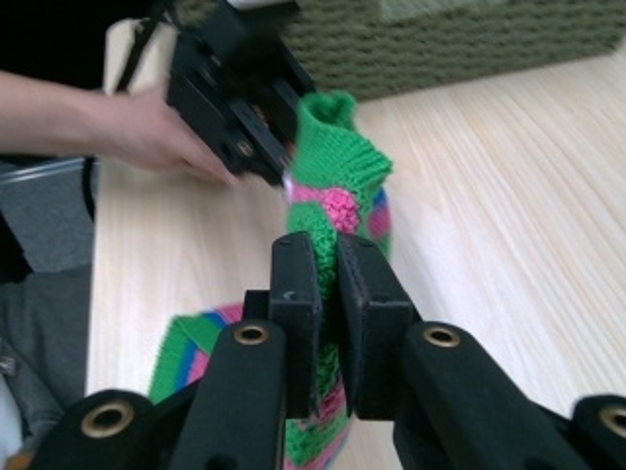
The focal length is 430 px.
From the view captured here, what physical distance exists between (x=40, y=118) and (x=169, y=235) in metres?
0.13

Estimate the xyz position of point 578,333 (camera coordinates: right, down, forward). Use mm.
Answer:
(156, 58, 263)

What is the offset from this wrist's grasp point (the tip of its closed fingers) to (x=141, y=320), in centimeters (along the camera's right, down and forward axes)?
(-11.5, 5.1, 16.5)

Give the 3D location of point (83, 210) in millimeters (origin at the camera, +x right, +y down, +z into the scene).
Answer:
(-653, -70, 1156)

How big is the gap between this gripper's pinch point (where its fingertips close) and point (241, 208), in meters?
0.23

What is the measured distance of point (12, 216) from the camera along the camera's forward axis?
3.796ft

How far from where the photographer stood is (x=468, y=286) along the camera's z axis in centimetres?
28.3

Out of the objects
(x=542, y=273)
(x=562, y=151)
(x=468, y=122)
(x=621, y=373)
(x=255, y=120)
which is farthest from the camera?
(x=468, y=122)

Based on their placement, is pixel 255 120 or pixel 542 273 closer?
pixel 255 120

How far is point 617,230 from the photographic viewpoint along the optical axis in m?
0.30

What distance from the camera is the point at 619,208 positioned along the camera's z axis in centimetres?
31.3

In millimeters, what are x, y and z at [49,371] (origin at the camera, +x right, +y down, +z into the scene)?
(-234, 121, 358)

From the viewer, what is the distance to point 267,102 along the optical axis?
253mm

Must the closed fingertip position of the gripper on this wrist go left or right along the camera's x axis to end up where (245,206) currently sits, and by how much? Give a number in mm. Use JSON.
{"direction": "left", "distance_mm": 53}

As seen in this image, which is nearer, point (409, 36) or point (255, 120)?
point (255, 120)

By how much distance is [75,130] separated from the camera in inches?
11.69

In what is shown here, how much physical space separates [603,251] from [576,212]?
0.110 ft

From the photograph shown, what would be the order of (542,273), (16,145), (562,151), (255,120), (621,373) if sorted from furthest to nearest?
(562,151) → (16,145) → (542,273) → (621,373) → (255,120)

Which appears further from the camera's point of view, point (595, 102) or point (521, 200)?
point (595, 102)

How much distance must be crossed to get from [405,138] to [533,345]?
0.19 m

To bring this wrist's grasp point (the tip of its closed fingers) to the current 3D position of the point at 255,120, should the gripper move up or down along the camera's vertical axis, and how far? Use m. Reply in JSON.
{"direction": "up", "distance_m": 0.068}

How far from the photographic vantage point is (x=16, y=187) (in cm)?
121.8

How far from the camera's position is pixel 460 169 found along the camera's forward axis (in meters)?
0.34

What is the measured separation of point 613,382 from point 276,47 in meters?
0.27

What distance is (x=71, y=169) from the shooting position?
1247mm

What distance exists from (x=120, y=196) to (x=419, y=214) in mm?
239

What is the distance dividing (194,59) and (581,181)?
0.942 ft
